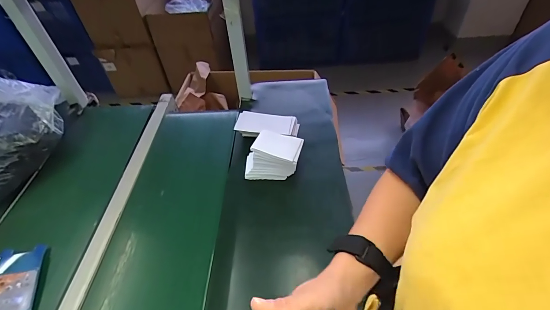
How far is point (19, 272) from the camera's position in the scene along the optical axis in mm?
595

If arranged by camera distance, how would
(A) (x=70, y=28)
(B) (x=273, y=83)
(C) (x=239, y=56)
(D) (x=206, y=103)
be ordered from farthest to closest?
(A) (x=70, y=28)
(D) (x=206, y=103)
(B) (x=273, y=83)
(C) (x=239, y=56)

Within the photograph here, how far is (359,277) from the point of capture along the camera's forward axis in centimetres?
30.2

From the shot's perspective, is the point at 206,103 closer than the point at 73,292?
No

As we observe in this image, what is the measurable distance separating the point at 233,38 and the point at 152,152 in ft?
1.384

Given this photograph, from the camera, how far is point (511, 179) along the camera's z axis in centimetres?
19.0

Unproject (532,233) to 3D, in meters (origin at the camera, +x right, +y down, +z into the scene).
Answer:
(0.149, 0.045, 0.172)

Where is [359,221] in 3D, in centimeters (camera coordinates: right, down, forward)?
(10.8, 8.5, 37.9)

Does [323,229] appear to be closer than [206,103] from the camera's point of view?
Yes

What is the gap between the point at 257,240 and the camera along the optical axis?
63.9cm

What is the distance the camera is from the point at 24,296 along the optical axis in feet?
1.876

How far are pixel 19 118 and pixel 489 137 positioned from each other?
3.147 ft

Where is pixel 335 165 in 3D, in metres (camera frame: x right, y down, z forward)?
(0.159, 0.027, 0.786)

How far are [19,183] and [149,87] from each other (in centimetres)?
129.7

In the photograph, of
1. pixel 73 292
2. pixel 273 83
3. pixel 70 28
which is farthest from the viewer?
pixel 70 28

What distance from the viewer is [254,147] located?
26.86 inches

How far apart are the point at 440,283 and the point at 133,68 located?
1938 mm

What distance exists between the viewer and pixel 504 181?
0.632ft

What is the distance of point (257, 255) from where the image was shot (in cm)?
62.1

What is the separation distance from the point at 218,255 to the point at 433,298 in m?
0.469

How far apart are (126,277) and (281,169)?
0.400m

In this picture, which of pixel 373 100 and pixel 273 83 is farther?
pixel 373 100

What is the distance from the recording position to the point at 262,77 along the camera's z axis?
4.713ft
